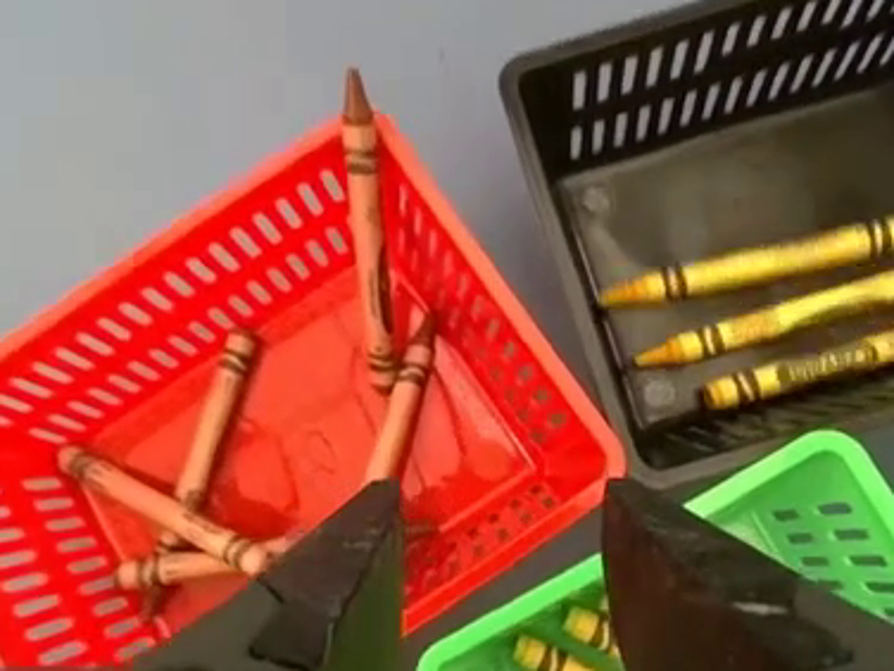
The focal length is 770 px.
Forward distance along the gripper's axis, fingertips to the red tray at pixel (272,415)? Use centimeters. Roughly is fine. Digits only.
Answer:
12
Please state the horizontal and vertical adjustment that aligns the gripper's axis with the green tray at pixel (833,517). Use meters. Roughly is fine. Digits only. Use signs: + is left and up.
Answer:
(-0.09, -0.04)
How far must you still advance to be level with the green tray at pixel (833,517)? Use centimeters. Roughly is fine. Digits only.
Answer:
7
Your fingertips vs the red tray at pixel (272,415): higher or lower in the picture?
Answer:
lower
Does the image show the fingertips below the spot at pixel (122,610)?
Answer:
no
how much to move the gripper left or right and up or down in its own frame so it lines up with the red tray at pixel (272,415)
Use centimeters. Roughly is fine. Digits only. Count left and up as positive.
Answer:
(6, -4)
